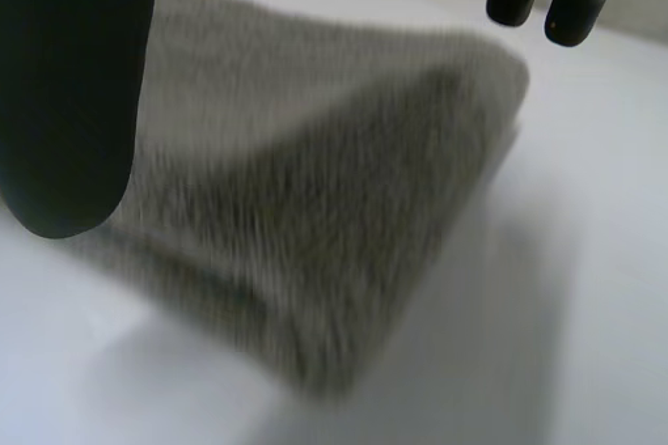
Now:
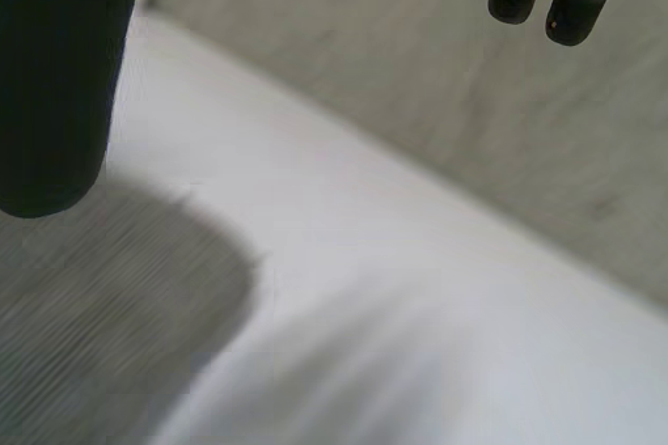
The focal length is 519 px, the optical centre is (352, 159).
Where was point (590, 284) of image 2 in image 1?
[621, 42]
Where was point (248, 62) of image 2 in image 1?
out of view
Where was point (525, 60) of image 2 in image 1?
out of view
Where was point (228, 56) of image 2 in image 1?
out of view
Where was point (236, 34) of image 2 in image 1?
out of view
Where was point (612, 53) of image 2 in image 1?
out of view
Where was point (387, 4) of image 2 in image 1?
out of view
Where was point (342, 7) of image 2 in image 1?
out of view
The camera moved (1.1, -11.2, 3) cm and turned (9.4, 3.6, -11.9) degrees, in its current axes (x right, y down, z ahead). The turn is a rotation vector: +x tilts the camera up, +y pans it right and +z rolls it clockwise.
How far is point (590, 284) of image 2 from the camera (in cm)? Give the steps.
Same point in image 1: (621, 42)
Lens distortion: small
With the camera's turn undone = (621, 42) rotated by (-9.4, -3.6, 11.9) degrees = (586, 182)
Disparity in y = 182 - 284 = -102 px
Pixels from centre = 182 - 159 = 23 px
Depth = (focal length * move down - pixels from centre * move ahead) / disparity = (519 * (-11.2) - 23 * 3) / (-102) = (-5812.8 - 69) / (-102) = -5881.8 / (-102) = 57.7 cm
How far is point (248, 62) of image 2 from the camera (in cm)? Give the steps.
Same point in image 1: out of view, so can't triangulate
Estimated depth ~ 81.0 cm
